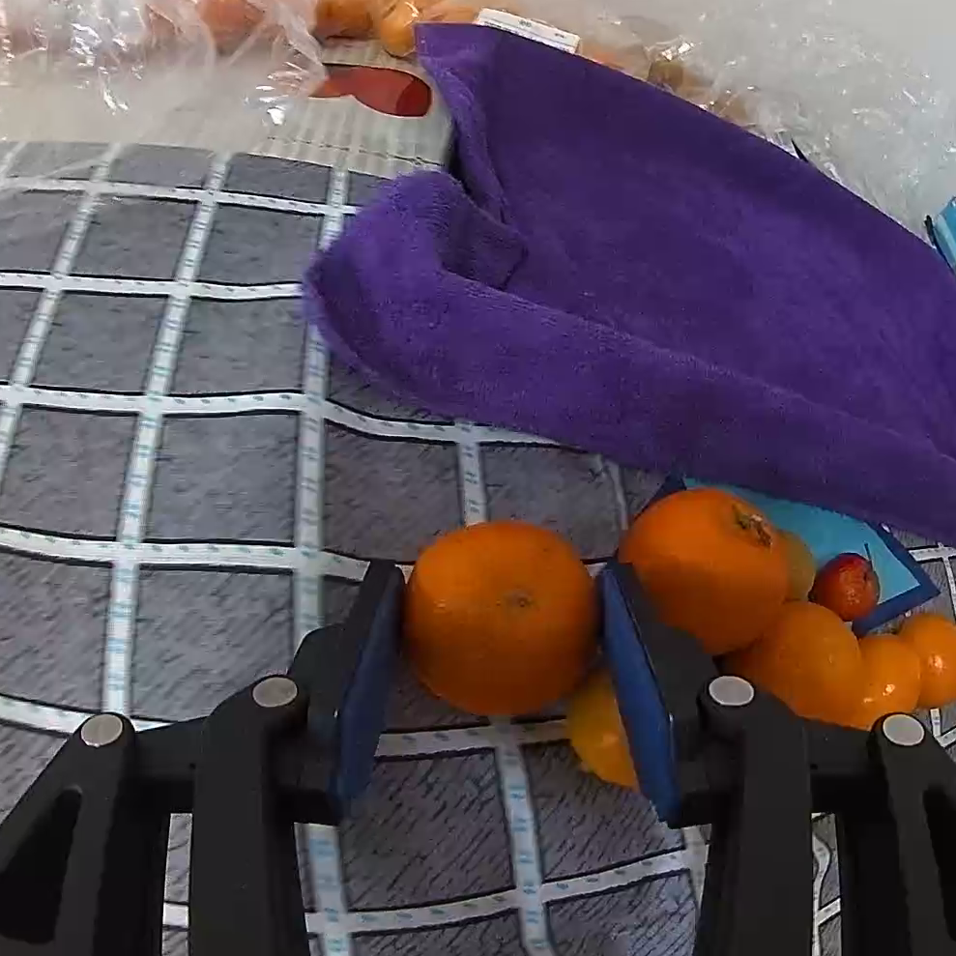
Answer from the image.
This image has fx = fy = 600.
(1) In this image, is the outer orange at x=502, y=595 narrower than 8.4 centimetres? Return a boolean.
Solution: True
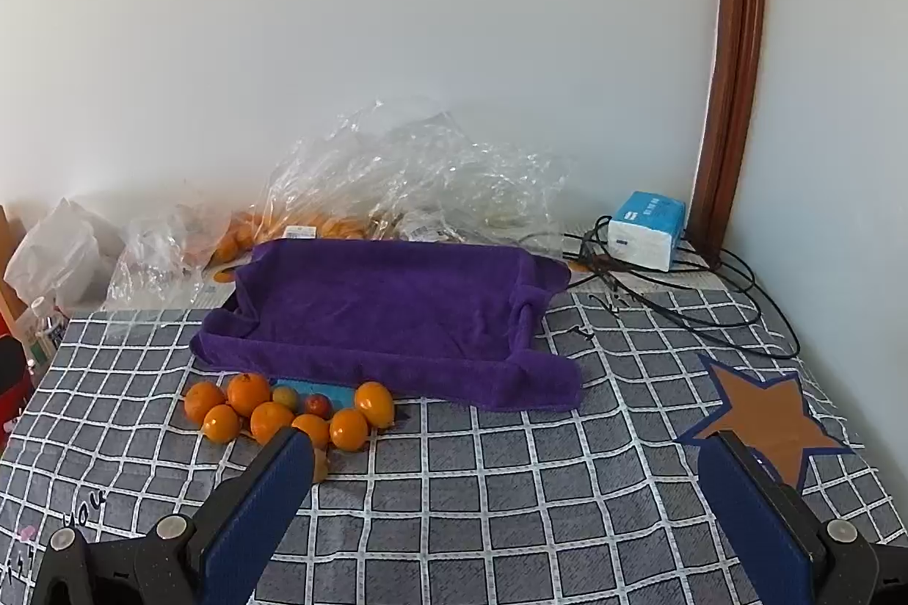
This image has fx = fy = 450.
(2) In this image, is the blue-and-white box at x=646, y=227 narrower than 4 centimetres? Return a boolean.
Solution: False
